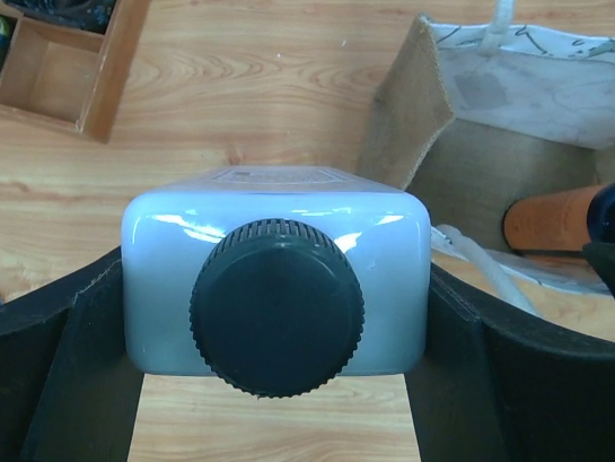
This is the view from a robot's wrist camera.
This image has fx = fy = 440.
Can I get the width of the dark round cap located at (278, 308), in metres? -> Just about 0.035 metres.
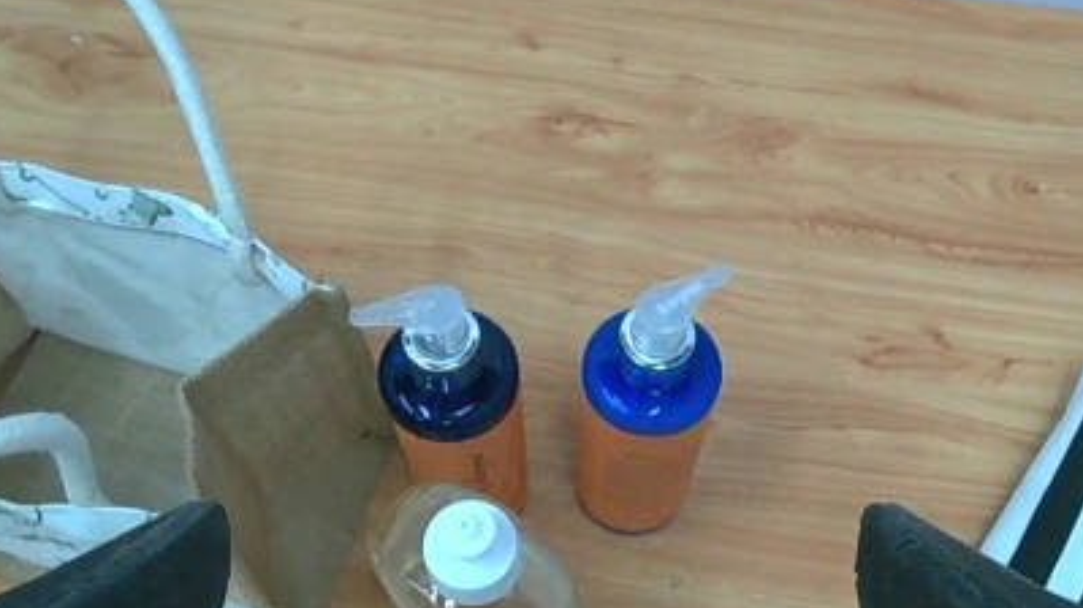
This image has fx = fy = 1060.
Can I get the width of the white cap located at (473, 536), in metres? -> Just about 0.030 metres.
